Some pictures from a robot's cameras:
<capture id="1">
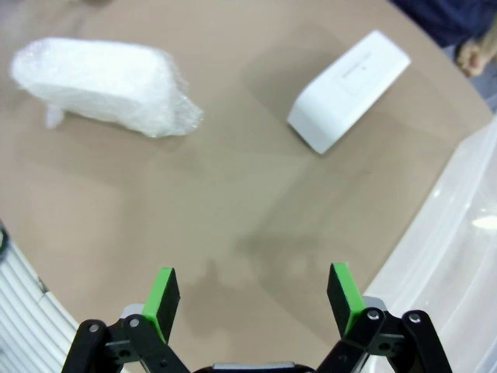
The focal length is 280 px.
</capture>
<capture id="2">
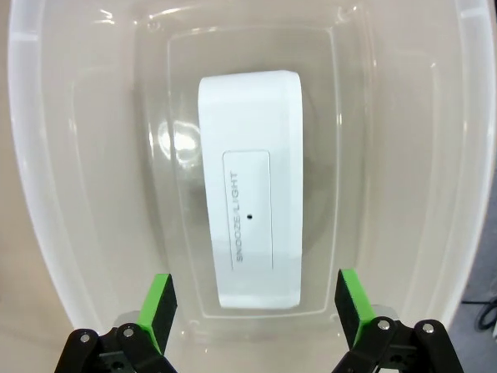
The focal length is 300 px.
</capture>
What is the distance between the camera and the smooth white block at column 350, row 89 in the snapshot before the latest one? 21.8cm
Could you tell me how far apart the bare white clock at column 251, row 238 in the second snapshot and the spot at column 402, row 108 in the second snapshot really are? 12.6cm
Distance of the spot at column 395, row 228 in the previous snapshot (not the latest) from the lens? 28.3cm
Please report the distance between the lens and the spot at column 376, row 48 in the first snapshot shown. 22.8cm
